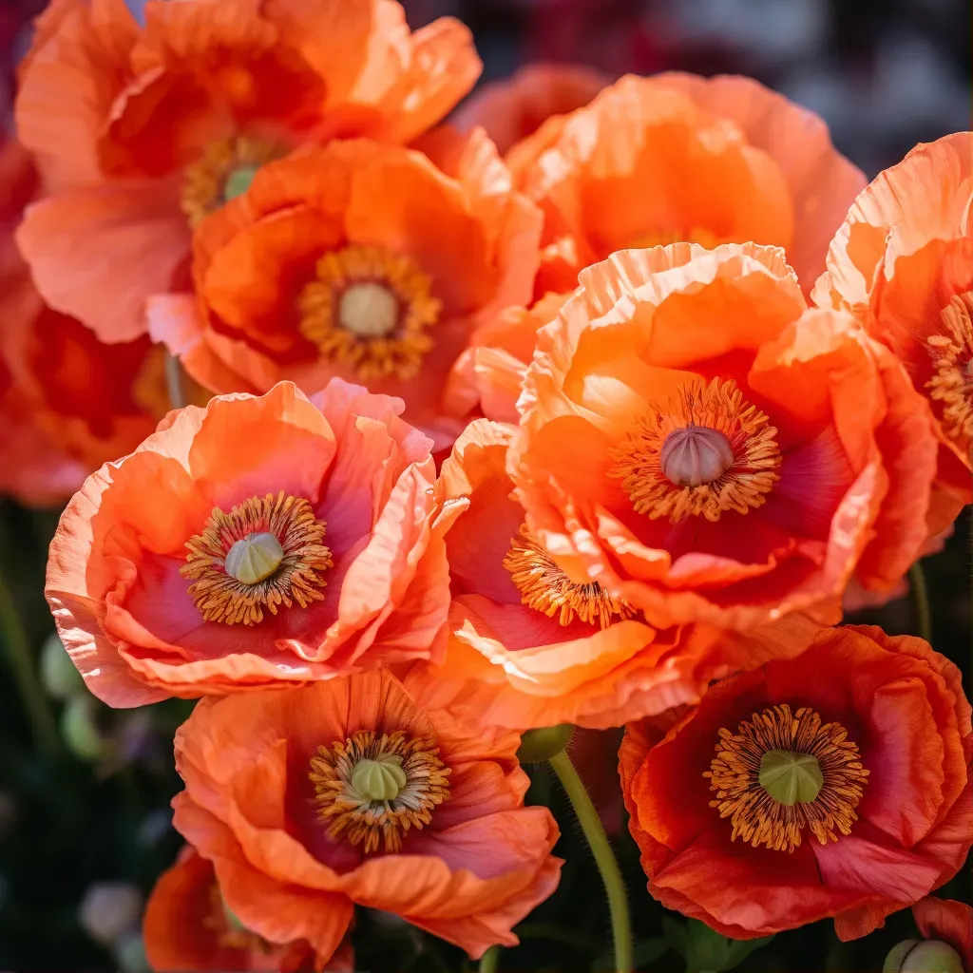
What's the depth of the orange poppy flower @ <719, 442> in this frame in cm? A rough figure will do. Just the number. Answer: 39
Estimate the red poppy flower @ <360, 814>'s real width, not how big it looks in the image. Use cm. A rough figure will do. Just the number. Answer: 8
What's the actual width across the orange poppy flower @ <719, 442> in cm? A rough figure will do. Just the number. Answer: 8
Set the gripper width for the ring of stamens @ <696, 431>: how wide is it in cm? A rough figure will do. Just the number. Answer: 3
Estimate the distance from the camera to the red poppy flower @ <360, 814>. Use cm. A rough figure will do. Just the number. Answer: 39
